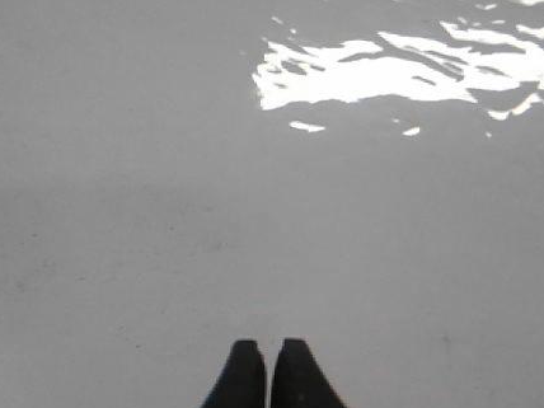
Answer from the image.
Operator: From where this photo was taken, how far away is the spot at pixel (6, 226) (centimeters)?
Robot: 16.3
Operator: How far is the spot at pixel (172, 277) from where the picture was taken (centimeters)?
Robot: 16.1
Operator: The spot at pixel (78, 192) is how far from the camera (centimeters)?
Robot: 16.6
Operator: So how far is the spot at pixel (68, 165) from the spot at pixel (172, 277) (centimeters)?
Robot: 4.1
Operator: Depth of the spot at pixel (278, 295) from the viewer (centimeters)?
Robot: 16.2
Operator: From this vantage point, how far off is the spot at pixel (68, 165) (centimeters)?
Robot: 16.7
